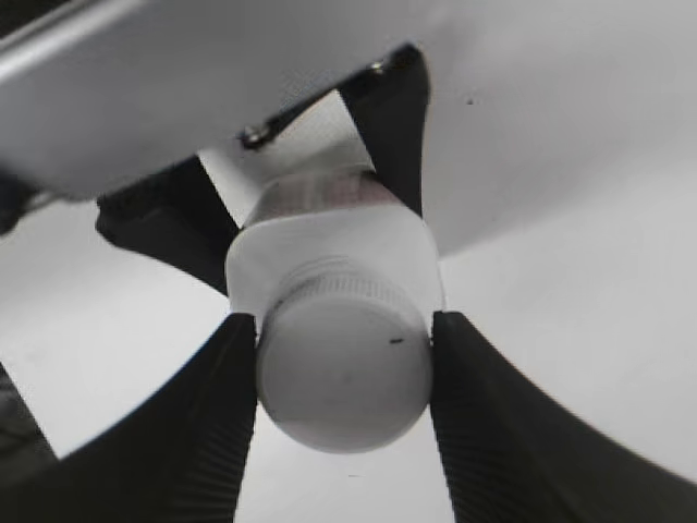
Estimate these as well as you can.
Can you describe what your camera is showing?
A bottle with a pale, round cap is held between two black gripper fingers above a plain white surface, with a grey metallic part at the top of the view.
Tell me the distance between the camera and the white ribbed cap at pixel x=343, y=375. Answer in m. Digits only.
0.109
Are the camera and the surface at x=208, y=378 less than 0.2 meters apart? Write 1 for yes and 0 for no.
1
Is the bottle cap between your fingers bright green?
No, it's white or pale grey.
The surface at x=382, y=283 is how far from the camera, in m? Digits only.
0.114
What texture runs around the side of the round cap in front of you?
Fine ridges
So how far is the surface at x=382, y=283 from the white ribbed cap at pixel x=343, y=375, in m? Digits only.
0.021
